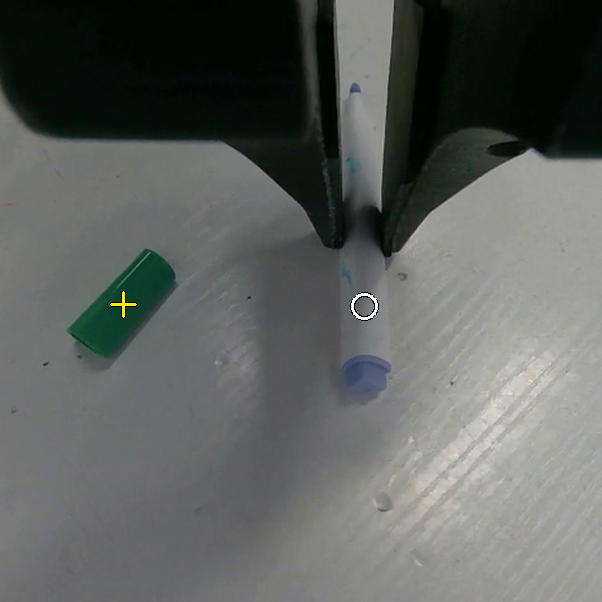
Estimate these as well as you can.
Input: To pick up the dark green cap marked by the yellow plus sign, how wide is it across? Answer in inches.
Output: 0.5 in
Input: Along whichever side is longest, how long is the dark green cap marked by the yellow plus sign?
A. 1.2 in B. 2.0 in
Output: A
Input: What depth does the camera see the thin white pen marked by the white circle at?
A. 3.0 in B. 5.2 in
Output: B
